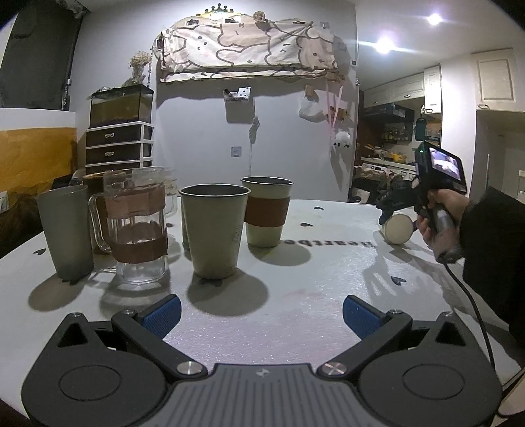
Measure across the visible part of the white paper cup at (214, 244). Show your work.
Actual size ≈ 12.1 cm
Opposite edges: (214, 184), (214, 279)
Apparent size = 279 - 184 = 95 px
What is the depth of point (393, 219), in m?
0.414
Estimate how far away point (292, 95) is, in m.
1.129
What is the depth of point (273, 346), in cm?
19.2
